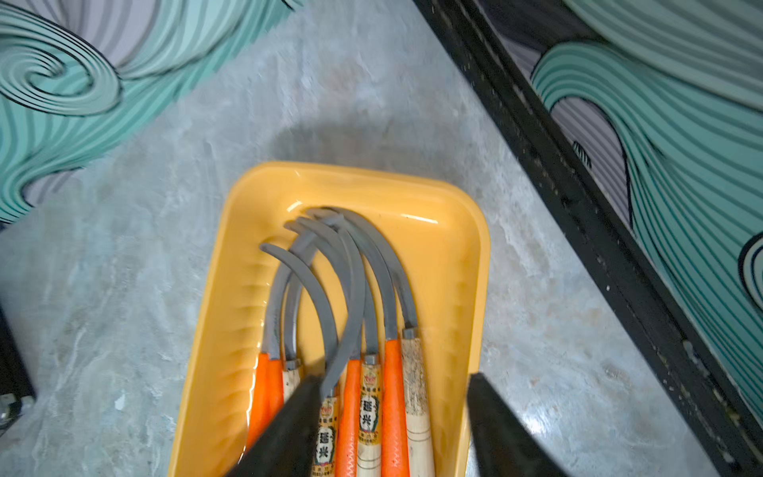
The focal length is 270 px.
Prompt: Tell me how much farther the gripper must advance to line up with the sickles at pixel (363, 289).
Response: 16.6 cm or so.

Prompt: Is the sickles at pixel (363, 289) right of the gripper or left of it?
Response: Left, no doubt.

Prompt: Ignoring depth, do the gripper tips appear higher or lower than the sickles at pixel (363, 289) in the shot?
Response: In the shot, the gripper tips appear lower than the sickles at pixel (363, 289).

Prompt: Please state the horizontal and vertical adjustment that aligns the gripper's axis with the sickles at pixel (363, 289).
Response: Shift 2.8 cm to the left and 8.6 cm down.

